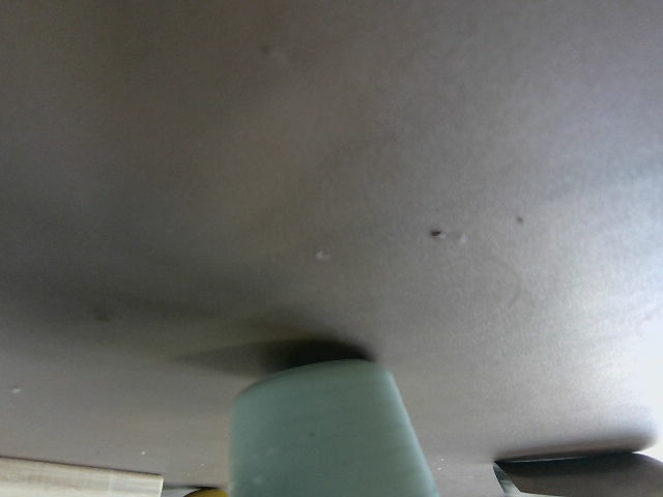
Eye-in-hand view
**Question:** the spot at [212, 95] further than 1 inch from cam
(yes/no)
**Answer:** Yes

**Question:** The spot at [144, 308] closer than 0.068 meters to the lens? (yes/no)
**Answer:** No

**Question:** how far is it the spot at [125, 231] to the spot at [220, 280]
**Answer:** Approximately 26 millimeters

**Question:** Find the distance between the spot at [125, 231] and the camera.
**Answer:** Approximately 98 millimeters

